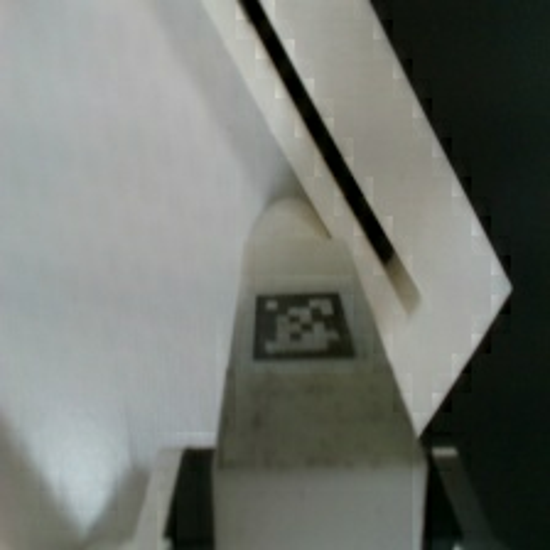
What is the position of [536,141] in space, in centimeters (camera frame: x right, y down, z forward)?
(9.0, -2.6, 13.6)

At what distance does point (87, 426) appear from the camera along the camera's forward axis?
15.5 cm

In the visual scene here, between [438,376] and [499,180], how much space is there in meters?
0.049

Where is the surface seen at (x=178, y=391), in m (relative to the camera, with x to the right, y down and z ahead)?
(-0.040, 0.027, 0.152)

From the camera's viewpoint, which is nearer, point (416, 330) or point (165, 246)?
point (416, 330)

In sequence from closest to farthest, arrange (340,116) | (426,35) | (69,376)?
(340,116), (426,35), (69,376)

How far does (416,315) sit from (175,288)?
0.085 metres

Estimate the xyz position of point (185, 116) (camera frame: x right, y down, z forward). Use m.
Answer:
(-0.032, -0.030, 0.134)

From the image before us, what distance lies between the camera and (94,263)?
0.469 ft

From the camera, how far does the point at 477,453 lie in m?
0.158

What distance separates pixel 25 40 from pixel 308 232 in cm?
10.1

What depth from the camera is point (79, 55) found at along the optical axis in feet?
0.427

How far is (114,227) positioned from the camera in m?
0.141

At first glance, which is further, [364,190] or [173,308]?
[173,308]

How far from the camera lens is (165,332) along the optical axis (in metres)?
0.148

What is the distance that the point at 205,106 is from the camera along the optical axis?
5.25 inches

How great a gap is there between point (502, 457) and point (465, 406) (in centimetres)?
2.2

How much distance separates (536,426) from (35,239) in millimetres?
197

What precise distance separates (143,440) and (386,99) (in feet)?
0.383

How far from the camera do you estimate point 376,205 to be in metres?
0.114

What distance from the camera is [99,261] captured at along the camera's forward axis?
0.143 metres

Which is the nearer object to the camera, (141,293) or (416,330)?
(416,330)

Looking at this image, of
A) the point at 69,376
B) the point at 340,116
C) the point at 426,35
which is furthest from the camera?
the point at 69,376
